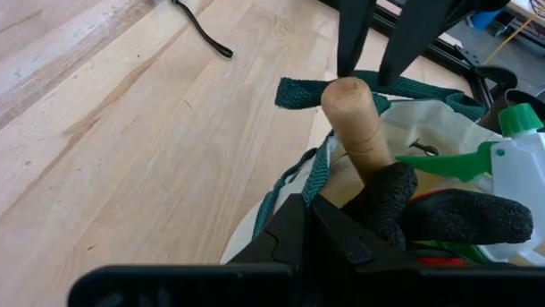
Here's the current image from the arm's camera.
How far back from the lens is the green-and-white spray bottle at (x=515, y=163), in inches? It's 4.7 inches away.
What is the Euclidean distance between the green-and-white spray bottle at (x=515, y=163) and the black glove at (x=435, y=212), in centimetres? Around 4.4 centimetres, point to point.
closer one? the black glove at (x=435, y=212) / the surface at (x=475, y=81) The nearer one is the black glove at (x=435, y=212).
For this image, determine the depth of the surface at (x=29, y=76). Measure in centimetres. Close to 24.9 centimetres.
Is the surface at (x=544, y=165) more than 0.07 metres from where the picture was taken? Yes
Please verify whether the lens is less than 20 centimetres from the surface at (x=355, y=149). Yes
